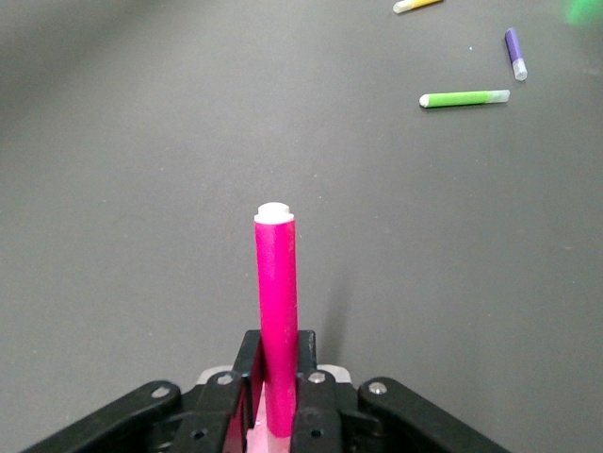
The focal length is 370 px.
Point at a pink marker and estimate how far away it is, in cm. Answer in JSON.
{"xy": [277, 320], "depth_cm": 14.4}
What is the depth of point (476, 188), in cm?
39.2
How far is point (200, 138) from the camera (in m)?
0.385
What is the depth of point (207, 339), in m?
0.269
